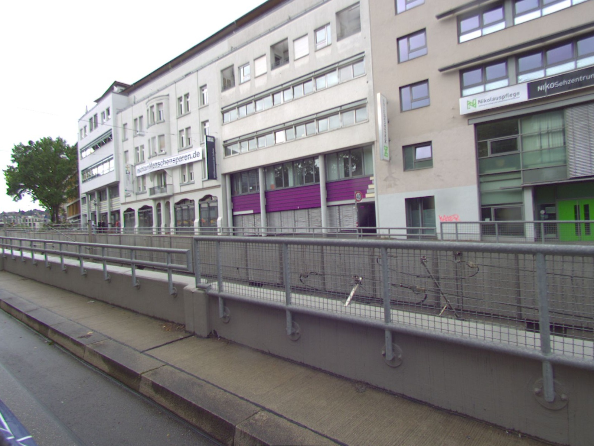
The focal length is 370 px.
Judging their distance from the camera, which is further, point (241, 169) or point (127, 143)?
point (127, 143)

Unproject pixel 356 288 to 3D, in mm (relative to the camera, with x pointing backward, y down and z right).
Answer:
(-12276, 2085, 1970)

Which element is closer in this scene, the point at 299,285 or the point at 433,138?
the point at 299,285

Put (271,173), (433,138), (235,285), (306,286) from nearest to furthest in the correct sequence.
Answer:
(306,286), (235,285), (433,138), (271,173)

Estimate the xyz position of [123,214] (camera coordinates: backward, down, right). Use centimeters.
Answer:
(-4713, -105, -2241)

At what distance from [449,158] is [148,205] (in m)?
33.7

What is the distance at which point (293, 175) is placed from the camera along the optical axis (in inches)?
1187

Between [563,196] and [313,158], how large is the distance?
16.0 meters

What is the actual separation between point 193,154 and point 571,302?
110 ft

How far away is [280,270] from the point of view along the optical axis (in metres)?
14.4

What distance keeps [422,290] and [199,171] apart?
1173 inches

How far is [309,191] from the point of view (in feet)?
94.9

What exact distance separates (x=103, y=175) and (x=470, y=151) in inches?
1837

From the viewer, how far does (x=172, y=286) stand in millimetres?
19470

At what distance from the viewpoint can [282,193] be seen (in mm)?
30707

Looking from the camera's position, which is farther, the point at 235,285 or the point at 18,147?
the point at 18,147

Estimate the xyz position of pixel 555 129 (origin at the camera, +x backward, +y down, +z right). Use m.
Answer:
(-19.03, -4.57, 13.06)

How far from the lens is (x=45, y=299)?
259 inches

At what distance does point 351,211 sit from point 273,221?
7.77m

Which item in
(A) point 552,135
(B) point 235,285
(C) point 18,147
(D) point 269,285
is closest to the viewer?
(D) point 269,285

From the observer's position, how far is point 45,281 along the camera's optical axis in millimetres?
8115

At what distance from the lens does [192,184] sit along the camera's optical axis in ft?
123

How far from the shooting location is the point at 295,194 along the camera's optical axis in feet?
97.8
